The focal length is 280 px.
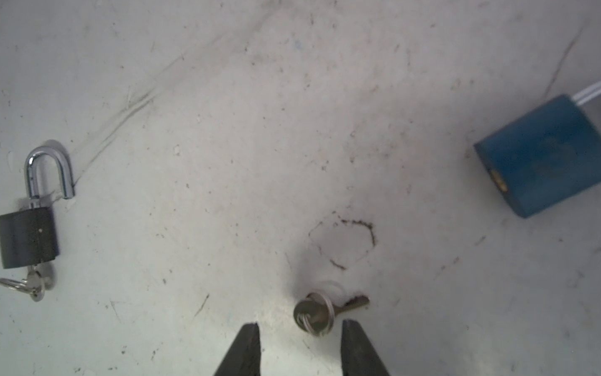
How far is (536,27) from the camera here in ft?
0.28

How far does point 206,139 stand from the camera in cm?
12.3

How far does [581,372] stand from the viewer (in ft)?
0.29

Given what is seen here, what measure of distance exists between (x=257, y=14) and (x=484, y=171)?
0.10m

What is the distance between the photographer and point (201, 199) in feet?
0.41

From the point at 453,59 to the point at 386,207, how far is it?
0.05m

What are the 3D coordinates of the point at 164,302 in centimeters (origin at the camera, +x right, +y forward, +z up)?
(-6.6, 13.7, -5.1)

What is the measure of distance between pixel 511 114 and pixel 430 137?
24 mm

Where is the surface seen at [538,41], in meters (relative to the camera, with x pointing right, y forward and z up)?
(0.073, 0.085, 0.042)

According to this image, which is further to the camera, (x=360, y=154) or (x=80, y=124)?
(x=80, y=124)

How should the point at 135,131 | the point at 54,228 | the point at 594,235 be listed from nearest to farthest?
1. the point at 594,235
2. the point at 135,131
3. the point at 54,228

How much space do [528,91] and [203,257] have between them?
134 mm

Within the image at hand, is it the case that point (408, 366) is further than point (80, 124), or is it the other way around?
point (80, 124)

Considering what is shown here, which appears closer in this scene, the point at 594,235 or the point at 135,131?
the point at 594,235

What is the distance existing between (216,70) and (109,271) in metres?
0.11

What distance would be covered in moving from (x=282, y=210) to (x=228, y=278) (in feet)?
0.13

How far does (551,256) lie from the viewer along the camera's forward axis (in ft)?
0.29

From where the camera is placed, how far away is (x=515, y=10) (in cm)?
8.6

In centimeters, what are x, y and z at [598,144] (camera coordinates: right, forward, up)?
(7.8, 7.4, 1.1)

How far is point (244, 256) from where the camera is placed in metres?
0.12

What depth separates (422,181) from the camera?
9.8cm

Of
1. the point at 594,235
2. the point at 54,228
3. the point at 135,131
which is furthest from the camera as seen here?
the point at 54,228

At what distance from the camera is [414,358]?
10.4cm
